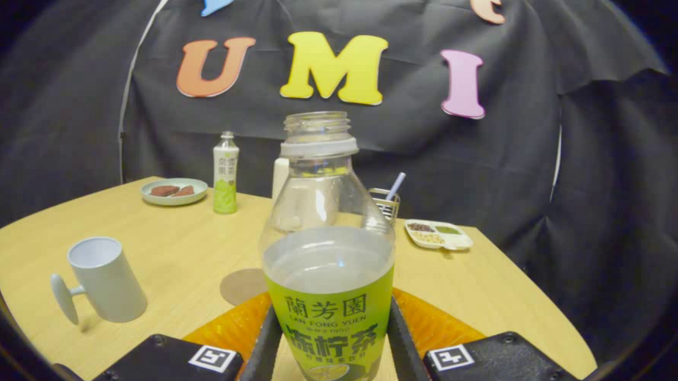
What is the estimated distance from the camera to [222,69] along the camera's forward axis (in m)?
0.710

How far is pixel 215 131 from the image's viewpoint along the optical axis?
2.483 feet

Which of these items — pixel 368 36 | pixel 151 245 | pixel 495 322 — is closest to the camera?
pixel 495 322

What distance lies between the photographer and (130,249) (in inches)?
12.09

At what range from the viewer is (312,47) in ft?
2.257

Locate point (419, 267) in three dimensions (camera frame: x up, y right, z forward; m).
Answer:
(-0.165, 0.152, 0.425)

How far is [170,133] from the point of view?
0.755 metres

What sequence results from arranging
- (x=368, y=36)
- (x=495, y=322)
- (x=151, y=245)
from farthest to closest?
(x=368, y=36) → (x=151, y=245) → (x=495, y=322)

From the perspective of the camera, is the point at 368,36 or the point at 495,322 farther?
the point at 368,36

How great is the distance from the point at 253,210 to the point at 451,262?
495 millimetres

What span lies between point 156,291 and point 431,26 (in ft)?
3.604

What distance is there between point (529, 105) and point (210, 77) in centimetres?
118.9

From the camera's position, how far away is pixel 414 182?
771 mm

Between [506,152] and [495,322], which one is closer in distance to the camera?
[495,322]

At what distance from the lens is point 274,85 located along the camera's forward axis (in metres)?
0.722

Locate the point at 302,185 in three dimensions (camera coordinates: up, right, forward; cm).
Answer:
(0.3, -1.6, 10.7)

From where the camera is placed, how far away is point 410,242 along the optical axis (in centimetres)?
54.1

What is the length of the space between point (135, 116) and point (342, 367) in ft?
3.884

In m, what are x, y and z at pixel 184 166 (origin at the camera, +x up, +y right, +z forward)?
(0.104, -0.572, 0.784)

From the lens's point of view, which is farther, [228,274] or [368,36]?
[368,36]

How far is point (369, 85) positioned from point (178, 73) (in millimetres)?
745

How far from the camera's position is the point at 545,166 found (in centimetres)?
68.4

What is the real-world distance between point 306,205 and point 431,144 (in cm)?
72.8
